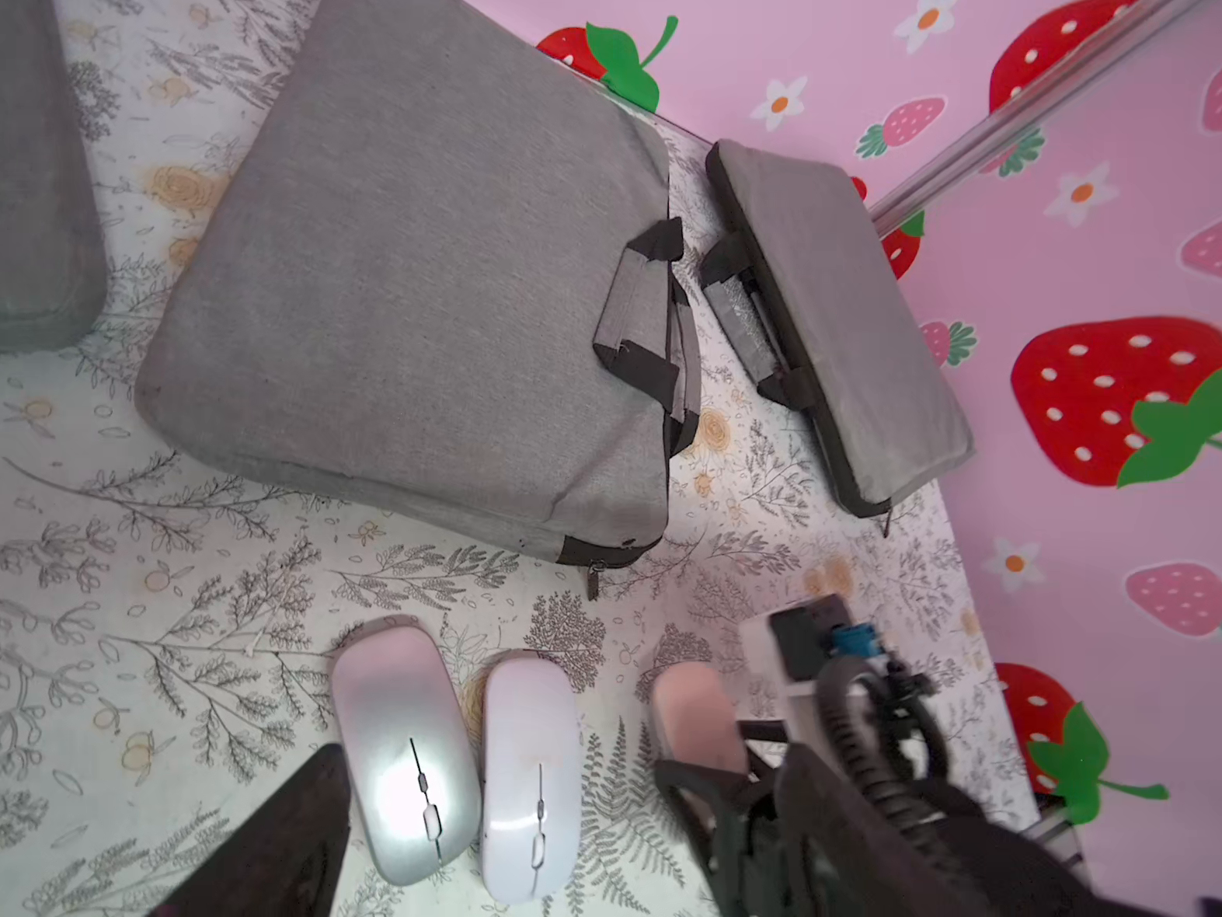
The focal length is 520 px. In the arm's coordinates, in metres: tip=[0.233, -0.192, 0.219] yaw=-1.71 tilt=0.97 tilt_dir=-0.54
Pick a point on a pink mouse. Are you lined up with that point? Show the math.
Pink mouse: at (698, 716)
Spot straight below the gripper: (377, 723)
Offset right in the image ≈ 0.191 m
Offset up in the image ≈ -0.001 m
Image right, in the arm's axes = (cos(yaw), sin(yaw)) = (cos(-1.71), sin(-1.71)) = (-0.139, -0.990)
Image up, in the arm's axes = (-sin(yaw), cos(yaw)) = (0.990, -0.139)
Move = offset right · image right + offset up · image up = 0.191 · (-0.139, -0.990) + (-0.001) · (0.990, -0.139) = (-0.028, -0.189) m
New position = tip + move = (0.233, -0.192) + (-0.028, -0.189) = (0.205, -0.381) m
Length of the move = √((-0.028)² + (-0.189)²) = 0.191 m
Lined up (within 0.02 m)? 0.191 ≥ 0.02, so no
